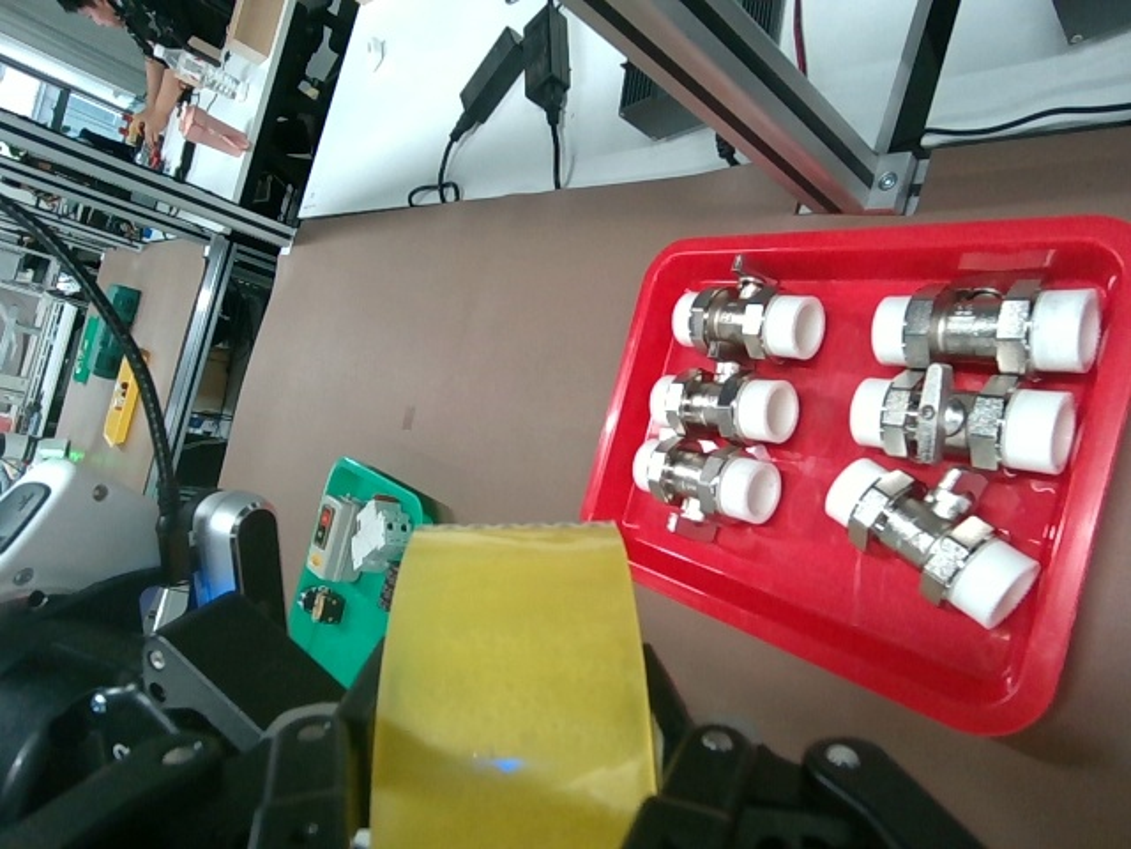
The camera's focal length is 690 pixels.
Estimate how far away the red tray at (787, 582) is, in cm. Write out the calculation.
True size ≈ 26.6 cm
Opposite edges: (804, 658), (915, 226)
Size in the image = √((915 − 804)² + (658 − 226)²) = 446 px
Depth = focal length × true size / size in the image = 690 × 26.6 / 446 = 41.2 cm
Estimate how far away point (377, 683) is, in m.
0.14
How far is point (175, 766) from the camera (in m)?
0.11
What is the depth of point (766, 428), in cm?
43.8
